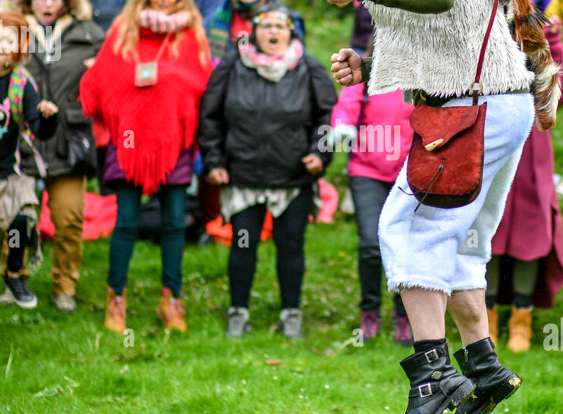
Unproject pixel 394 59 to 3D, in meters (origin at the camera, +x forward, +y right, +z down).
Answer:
(4.43, 0.44, -0.58)

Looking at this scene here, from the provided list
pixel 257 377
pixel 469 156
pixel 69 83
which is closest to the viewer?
pixel 469 156

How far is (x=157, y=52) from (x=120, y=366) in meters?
2.29

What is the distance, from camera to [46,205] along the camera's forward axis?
361 inches

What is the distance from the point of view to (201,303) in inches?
343

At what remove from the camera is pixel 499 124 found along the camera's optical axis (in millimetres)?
4387

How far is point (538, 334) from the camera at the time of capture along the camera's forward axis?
8.22 metres

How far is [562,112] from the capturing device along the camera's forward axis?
11.4m

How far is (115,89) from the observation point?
813 cm

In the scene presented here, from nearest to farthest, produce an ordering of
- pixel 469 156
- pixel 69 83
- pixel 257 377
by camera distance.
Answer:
pixel 469 156 < pixel 257 377 < pixel 69 83

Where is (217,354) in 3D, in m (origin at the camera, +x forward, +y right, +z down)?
(7.71, -0.43, 0.98)

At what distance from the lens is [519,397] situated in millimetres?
6758

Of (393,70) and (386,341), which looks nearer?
(393,70)

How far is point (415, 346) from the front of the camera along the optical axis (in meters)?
4.49

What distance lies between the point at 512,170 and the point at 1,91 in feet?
14.2

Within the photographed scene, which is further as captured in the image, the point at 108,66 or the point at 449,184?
the point at 108,66

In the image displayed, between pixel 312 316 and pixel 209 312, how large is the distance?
2.51 feet

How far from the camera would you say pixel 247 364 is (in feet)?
24.4

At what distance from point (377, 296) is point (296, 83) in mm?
1625

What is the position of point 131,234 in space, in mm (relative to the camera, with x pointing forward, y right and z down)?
(8169, -1059, 196)

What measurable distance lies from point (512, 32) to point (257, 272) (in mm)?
5268

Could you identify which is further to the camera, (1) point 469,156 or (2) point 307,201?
(2) point 307,201

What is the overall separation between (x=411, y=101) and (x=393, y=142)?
136 inches
